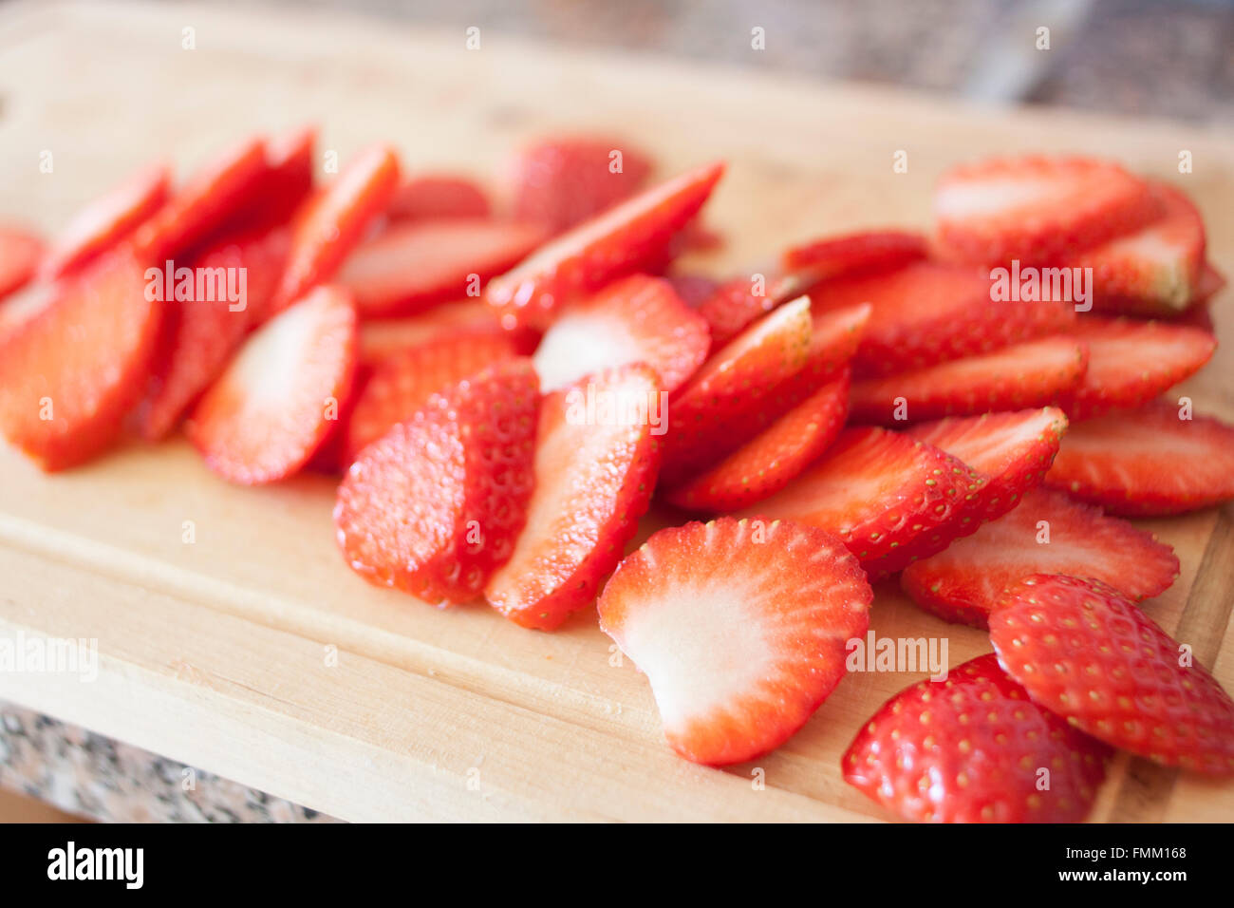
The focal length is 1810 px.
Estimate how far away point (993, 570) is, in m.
0.23
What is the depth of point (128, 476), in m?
0.28
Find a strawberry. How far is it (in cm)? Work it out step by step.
Position in the image: (1039, 551)
Edges: (901, 578), (1168, 546)
Size in pixels = sqrt((1168 - 901)^2 + (578 - 546)^2) = 269 px
Physical size: about 3.5 cm
Distance from the camera = focal length * physical size / size in pixels = 1810 * 3.5 / 269 = 23.6 cm
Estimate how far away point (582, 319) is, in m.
0.26
